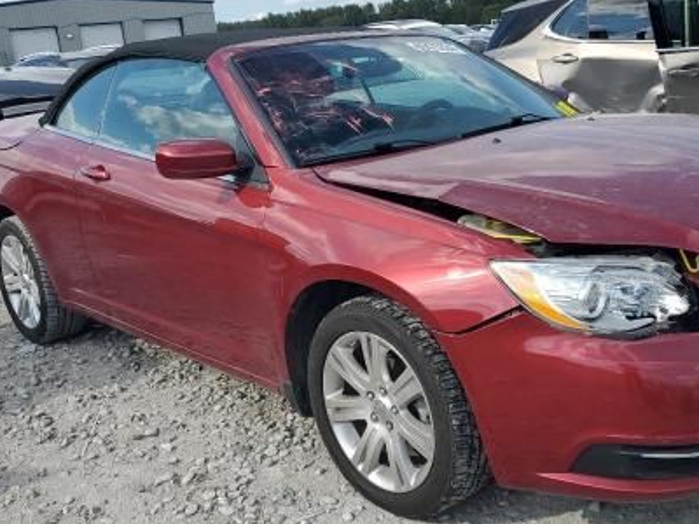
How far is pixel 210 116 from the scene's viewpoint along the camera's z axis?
372cm

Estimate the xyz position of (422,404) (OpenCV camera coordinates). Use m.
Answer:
(0.22, 0.44, 2.91)

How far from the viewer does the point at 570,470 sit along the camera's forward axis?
260 centimetres

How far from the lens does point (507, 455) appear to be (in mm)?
2693

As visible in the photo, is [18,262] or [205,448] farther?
[18,262]

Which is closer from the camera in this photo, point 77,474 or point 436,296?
point 436,296

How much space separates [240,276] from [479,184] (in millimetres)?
1016

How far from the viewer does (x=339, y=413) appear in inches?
125

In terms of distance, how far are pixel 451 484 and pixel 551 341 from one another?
1.97 ft

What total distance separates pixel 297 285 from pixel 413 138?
777 millimetres

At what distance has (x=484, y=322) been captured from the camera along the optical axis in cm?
261

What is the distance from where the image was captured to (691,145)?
3.18 meters

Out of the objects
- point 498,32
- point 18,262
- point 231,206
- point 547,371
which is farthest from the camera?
point 498,32

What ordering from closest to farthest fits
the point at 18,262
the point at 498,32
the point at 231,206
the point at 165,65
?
1. the point at 231,206
2. the point at 165,65
3. the point at 18,262
4. the point at 498,32

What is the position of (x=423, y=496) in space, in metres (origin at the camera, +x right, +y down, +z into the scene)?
(0.23, 0.73, 2.93)

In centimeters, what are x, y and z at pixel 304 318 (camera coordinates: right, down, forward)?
(-15, 20, 327)

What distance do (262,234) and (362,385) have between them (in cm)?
65

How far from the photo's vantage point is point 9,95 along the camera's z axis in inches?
319

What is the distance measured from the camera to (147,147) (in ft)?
13.2

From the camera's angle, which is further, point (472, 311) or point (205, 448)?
point (205, 448)

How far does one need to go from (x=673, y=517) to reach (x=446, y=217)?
1170 millimetres

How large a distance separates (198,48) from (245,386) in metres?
1.50

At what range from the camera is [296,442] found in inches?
146
